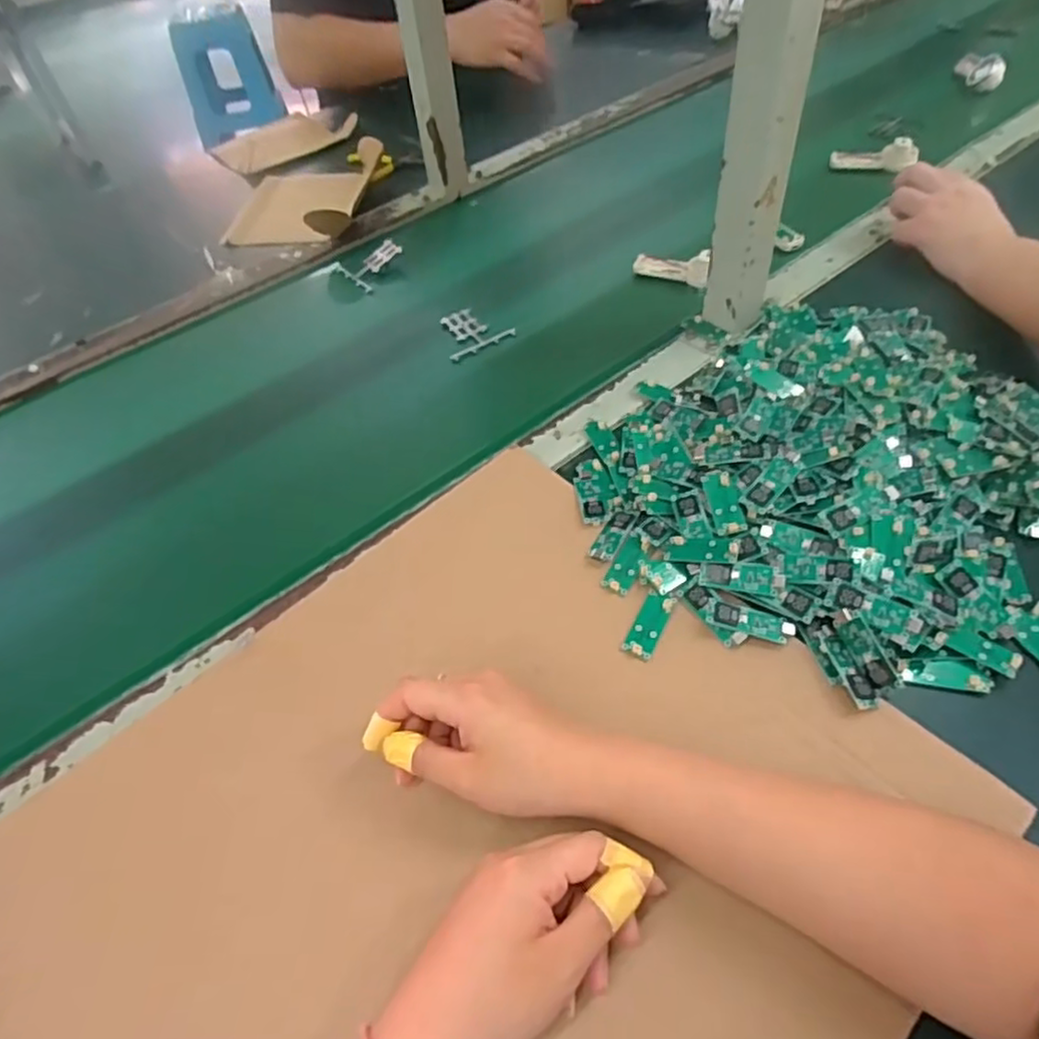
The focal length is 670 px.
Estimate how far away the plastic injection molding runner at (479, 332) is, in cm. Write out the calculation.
Edge pixels: (449, 359), (516, 329)
True size ≈ 7.2 cm
Size in pixels = √((516 − 449)² + (359 − 329)²) = 73 px
Distance = focal length × true size / size in pixels = 670 × 7.2 / 73 = 66.1 cm
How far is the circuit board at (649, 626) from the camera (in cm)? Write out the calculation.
Edge pixels: (663, 595), (633, 657)
True size ≈ 4.3 cm
Size in pixels = √((663 − 633)² + (657 − 595)²) = 69 px
Distance = focal length × true size / size in pixels = 670 × 4.3 / 69 = 41.8 cm
